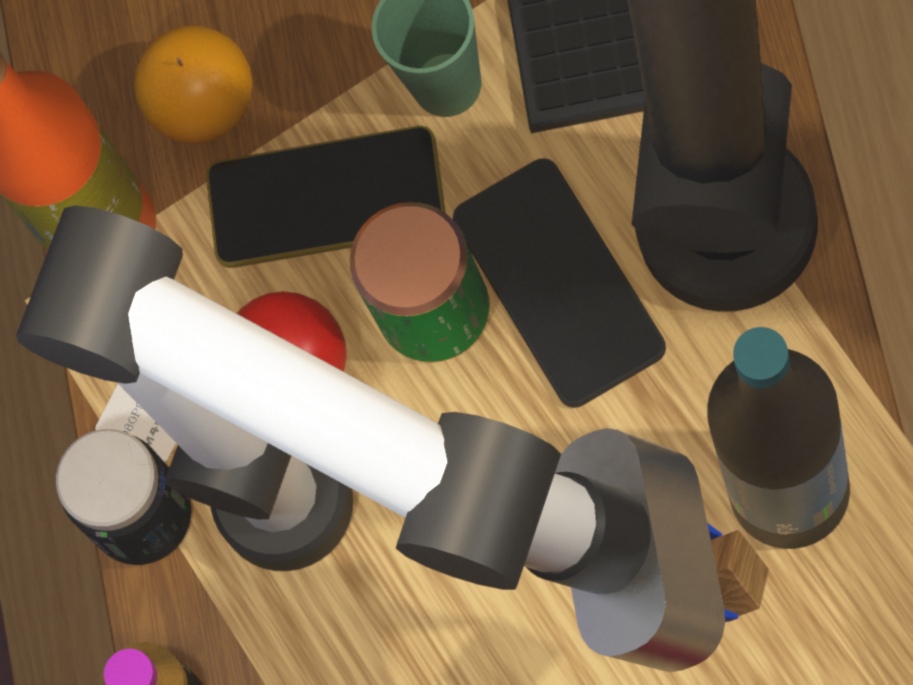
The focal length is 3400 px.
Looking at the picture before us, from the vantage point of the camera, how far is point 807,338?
85.37 inches

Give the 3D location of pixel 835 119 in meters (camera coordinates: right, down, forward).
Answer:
(0.322, -0.189, 2.887)

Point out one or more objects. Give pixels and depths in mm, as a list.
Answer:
- can (419, 282): 2100 mm
- bottle (779, 442): 1933 mm

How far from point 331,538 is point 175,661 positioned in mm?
135

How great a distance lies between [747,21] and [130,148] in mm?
589

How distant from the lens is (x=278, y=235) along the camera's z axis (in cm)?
223.3

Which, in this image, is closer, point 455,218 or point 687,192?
point 687,192

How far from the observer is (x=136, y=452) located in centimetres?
210.4

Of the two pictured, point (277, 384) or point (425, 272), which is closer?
point (277, 384)

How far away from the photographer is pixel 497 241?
7.248 feet

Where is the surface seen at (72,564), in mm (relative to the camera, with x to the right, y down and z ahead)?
(-324, 187, 2871)

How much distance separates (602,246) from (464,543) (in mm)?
513

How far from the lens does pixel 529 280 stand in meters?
2.20

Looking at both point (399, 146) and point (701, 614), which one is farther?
point (399, 146)

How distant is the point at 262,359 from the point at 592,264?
1.600ft

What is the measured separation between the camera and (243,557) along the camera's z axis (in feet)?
7.10

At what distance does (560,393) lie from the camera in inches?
85.55

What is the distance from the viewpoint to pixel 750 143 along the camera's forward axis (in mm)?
1984
